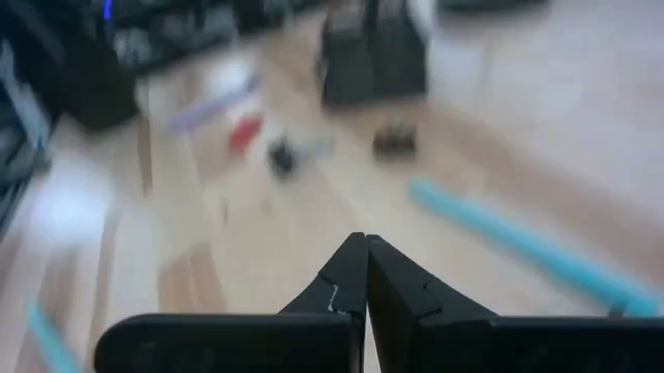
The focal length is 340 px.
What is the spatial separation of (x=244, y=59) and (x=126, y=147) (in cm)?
22.1

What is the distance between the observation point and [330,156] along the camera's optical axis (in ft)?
0.900

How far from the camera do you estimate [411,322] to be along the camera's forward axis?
6.1cm

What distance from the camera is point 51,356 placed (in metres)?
0.194

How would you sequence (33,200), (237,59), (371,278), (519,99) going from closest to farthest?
(371,278)
(519,99)
(33,200)
(237,59)

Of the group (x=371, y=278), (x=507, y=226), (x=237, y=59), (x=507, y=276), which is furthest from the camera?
(x=237, y=59)

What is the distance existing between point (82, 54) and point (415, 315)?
47.3 centimetres

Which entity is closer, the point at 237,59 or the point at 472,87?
the point at 472,87

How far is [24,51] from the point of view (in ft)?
1.257

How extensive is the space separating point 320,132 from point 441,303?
25.7cm

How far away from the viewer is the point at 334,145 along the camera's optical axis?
0.285 meters

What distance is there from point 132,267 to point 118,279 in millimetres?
11

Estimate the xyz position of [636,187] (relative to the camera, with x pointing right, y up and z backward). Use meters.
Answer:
(0.167, 0.001, -0.184)

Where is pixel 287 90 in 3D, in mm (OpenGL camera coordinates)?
(-53, 113, -391)

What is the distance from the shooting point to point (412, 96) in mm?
313

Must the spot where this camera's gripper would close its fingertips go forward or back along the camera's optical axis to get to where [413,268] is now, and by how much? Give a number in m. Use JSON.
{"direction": "back", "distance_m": 0.031}

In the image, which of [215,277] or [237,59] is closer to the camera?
[215,277]

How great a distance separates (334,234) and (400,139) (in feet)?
0.299

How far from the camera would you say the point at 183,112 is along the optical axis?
16.56 inches

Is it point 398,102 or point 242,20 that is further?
point 242,20

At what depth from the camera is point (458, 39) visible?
1.243 feet

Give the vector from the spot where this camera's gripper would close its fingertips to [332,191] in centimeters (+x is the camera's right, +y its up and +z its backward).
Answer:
(-1.2, 1.6, -13.5)

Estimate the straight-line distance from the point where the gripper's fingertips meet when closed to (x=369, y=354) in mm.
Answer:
74

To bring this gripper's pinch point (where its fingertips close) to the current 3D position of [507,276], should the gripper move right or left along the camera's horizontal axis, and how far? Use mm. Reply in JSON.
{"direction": "right", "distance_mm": 75}

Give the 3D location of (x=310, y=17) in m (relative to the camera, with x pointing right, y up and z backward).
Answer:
(-0.041, 0.304, -0.597)

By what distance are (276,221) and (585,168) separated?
0.198 meters

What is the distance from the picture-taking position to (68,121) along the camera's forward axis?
501 mm
